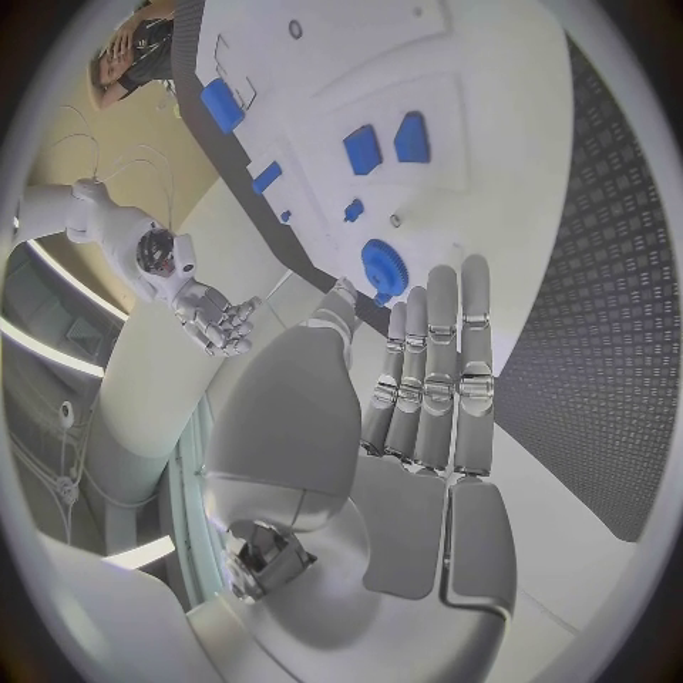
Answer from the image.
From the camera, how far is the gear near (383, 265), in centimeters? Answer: Around 18.9 centimeters
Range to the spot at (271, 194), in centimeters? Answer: Around 26.9 centimeters
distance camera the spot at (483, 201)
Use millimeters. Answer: Around 82 millimeters
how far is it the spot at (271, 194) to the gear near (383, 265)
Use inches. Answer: Around 8.8 inches
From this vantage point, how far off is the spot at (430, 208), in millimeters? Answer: Around 114 millimeters
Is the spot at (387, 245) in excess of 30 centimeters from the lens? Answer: Nope
